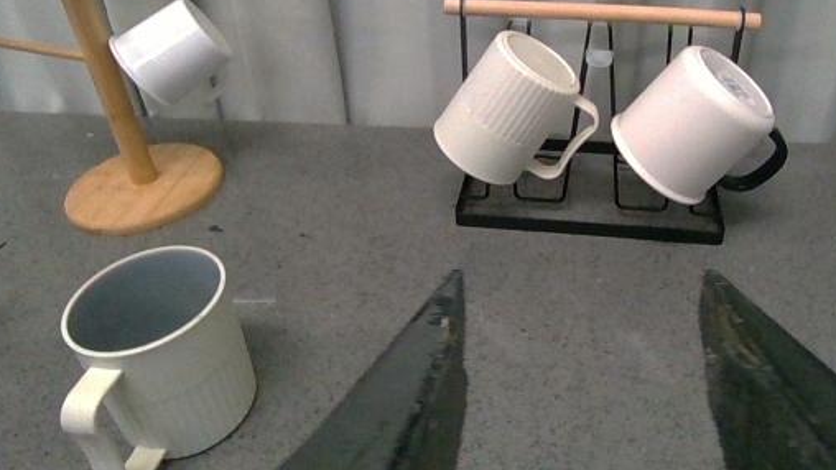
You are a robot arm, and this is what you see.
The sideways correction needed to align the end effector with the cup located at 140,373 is one hundred ninety-eight millimetres left.
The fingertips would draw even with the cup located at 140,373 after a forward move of one hundred forty-eight millimetres.
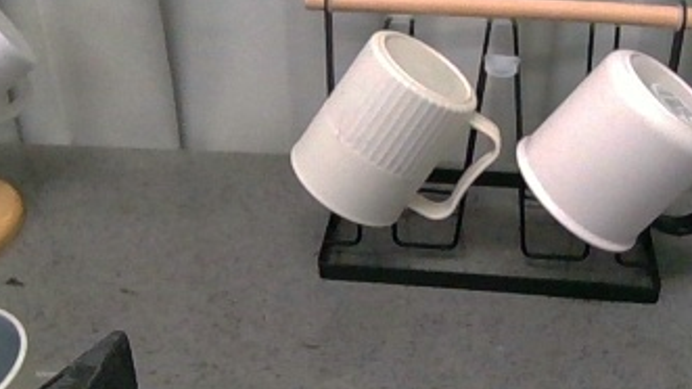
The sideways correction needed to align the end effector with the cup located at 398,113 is six millimetres left.
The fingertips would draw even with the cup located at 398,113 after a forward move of three hundred fifty-one millimetres.
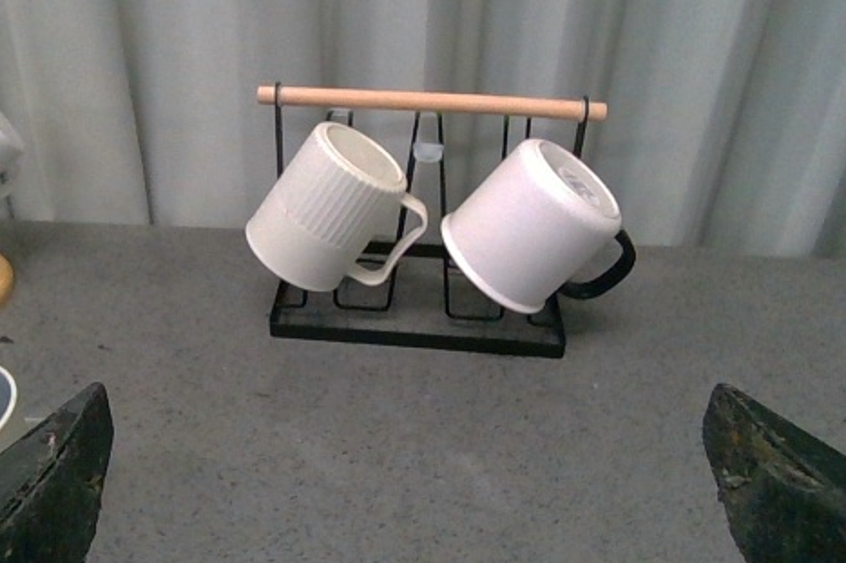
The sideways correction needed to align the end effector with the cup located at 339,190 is six millimetres left.
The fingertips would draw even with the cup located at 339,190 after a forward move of three hundred fifty-one millimetres.
